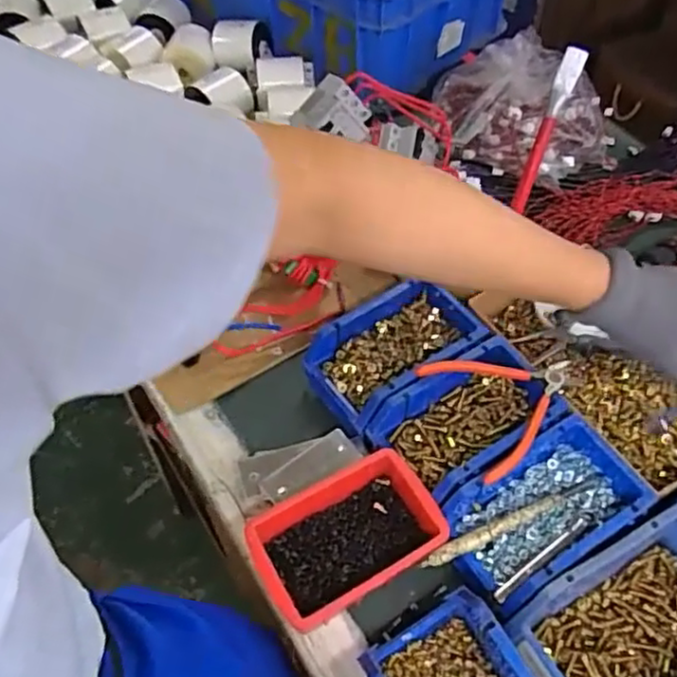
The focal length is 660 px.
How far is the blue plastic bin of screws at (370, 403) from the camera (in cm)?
65.6
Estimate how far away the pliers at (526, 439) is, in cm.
59.2
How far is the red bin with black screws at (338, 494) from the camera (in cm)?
55.5
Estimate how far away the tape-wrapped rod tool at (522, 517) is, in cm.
55.9
